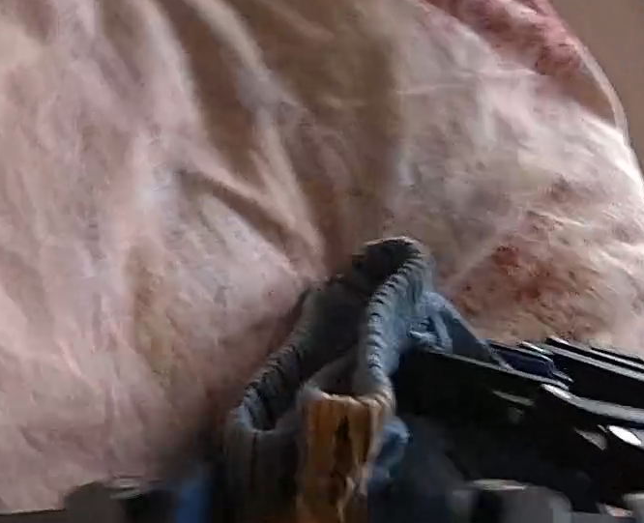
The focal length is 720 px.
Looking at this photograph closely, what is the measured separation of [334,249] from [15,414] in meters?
0.109

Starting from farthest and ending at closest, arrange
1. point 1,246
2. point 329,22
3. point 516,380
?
point 329,22
point 516,380
point 1,246

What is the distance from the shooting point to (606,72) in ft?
4.705

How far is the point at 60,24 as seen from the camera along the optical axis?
0.153 meters

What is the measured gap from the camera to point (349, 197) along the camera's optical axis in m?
0.213

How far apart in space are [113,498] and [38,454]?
0.034 meters

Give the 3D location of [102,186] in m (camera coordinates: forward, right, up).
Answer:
(0.150, -0.047, 0.016)

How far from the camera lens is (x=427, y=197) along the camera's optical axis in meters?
0.238

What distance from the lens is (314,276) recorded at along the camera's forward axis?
195 mm

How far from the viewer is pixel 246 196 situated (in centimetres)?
18.5

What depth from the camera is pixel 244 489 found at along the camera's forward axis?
0.123 m

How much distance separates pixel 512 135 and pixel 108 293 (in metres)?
0.196

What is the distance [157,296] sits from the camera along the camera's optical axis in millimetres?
154

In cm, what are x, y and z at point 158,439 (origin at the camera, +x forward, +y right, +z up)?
(14.0, -3.3, -3.6)

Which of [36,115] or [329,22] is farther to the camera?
[329,22]

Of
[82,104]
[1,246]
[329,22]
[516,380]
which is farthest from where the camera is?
[329,22]

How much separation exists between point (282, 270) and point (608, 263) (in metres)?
0.203

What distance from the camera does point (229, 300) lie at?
0.556 ft

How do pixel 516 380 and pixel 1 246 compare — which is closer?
pixel 1 246

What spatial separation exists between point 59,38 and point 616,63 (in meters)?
1.490

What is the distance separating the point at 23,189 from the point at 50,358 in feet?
0.110

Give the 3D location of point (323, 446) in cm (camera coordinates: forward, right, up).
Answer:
(11.8, 0.0, -3.1)
